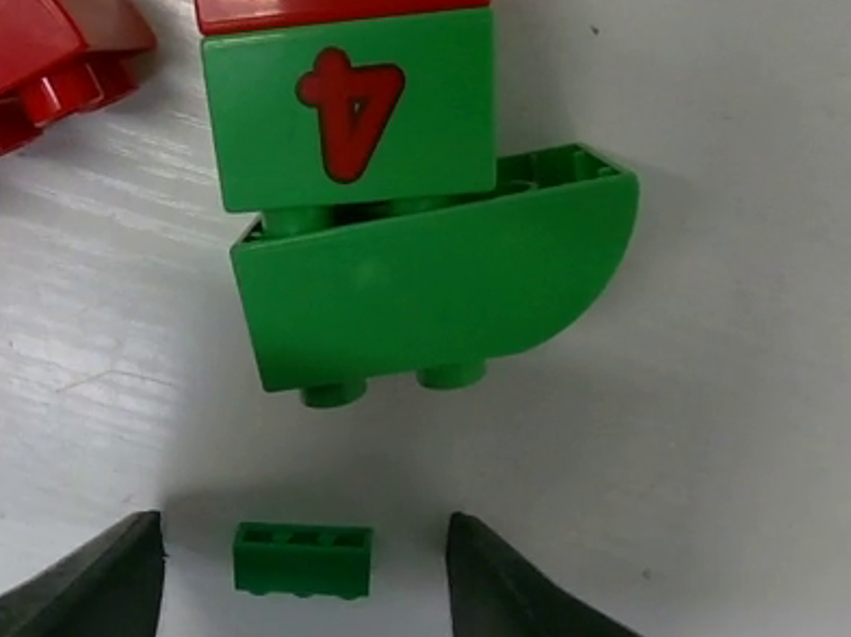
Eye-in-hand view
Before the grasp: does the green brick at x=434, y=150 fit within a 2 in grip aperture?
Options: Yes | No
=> Yes
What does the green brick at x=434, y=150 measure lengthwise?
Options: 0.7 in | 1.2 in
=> 1.2 in
